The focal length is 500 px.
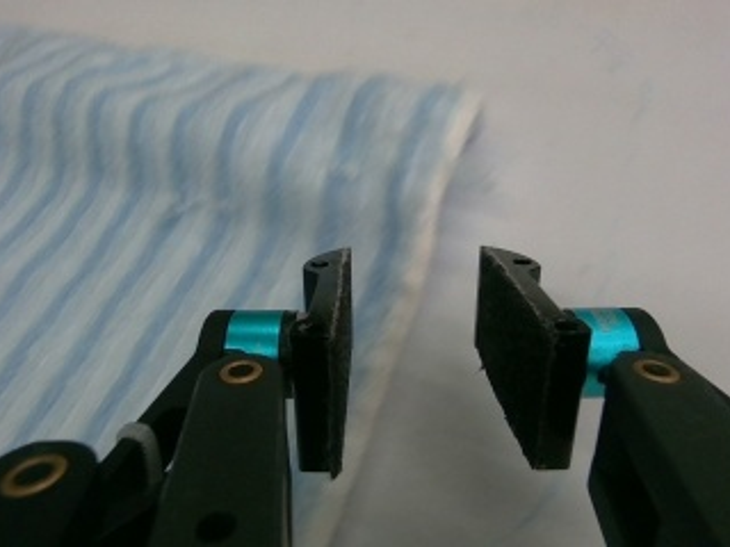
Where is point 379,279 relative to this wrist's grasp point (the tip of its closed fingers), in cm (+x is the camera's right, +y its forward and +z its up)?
(-0.5, 2.2, 0.5)

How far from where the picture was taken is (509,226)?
0.449ft

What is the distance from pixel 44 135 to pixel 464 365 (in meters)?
0.186

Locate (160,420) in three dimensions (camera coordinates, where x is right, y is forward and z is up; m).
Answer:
(-0.027, 0.065, -0.019)

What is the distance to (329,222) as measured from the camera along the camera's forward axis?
0.481 feet

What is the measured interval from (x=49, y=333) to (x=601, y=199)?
163mm

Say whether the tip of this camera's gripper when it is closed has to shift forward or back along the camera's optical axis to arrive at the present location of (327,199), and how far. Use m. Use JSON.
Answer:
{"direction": "forward", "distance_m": 0.036}

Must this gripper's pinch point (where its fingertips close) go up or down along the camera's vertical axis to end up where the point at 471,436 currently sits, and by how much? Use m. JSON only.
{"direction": "down", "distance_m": 0.030}

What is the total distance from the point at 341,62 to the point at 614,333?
152mm

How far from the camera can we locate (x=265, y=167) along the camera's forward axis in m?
0.164

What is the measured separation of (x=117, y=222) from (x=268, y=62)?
0.279 feet

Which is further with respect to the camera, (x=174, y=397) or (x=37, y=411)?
(x=37, y=411)

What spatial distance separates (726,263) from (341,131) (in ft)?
0.369

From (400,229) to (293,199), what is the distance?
3.7cm

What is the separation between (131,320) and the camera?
0.468 feet

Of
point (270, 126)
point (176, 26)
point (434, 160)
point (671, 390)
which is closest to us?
point (671, 390)

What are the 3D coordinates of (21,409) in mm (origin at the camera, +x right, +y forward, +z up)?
(-93, 134, -37)

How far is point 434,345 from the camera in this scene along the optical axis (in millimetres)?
123

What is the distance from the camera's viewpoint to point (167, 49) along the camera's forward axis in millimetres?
212

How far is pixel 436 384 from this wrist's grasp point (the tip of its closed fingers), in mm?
22

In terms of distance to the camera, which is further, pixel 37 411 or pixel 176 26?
pixel 176 26

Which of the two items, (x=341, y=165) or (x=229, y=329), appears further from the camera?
(x=341, y=165)

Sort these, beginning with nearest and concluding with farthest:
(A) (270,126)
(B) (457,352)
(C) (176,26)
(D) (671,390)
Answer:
1. (D) (671,390)
2. (B) (457,352)
3. (A) (270,126)
4. (C) (176,26)

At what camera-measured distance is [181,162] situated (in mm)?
173

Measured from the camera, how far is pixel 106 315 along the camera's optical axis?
0.145 m

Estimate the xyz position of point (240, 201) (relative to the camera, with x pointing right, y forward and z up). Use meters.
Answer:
(-0.040, 0.159, 0.023)

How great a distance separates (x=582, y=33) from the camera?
0.172 m
